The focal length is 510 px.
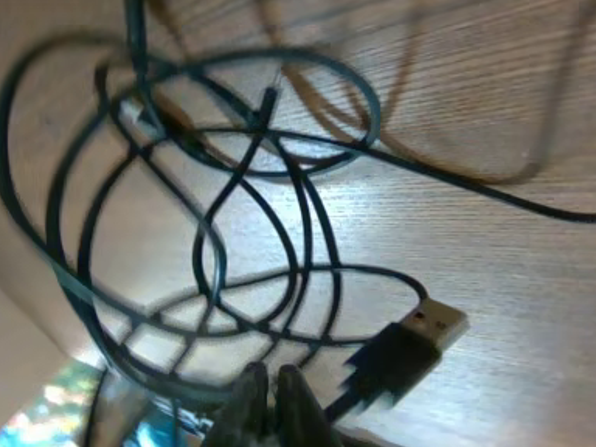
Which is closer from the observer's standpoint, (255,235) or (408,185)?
(408,185)

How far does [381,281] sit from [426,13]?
0.467ft

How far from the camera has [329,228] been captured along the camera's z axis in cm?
25.3

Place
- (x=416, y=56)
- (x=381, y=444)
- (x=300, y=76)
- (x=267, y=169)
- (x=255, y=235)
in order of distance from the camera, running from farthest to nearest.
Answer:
(x=381, y=444)
(x=255, y=235)
(x=267, y=169)
(x=300, y=76)
(x=416, y=56)

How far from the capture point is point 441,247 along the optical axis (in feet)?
0.73

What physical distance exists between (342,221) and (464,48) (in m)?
0.11

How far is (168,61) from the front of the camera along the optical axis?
232 millimetres

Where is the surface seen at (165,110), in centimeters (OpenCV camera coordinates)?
(-6.9, -5.9, 25.9)

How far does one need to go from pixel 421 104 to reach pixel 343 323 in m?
0.17

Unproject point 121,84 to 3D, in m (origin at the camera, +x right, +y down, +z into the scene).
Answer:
(-0.095, -0.075, 0.264)

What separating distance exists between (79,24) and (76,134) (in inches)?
3.74

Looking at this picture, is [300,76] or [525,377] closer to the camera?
[300,76]

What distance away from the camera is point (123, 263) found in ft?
1.46

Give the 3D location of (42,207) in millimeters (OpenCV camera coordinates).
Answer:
(-240, -15, 462)

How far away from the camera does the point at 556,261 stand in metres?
0.19

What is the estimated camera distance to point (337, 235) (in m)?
0.25

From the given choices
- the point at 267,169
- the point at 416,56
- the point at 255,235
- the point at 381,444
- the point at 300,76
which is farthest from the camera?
the point at 381,444

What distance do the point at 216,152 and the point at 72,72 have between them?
0.10 meters

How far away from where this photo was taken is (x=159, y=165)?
29.9 cm

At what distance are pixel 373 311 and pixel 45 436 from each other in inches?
106.70

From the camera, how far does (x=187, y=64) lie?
225mm

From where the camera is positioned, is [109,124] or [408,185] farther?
[109,124]

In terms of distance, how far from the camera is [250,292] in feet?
1.14
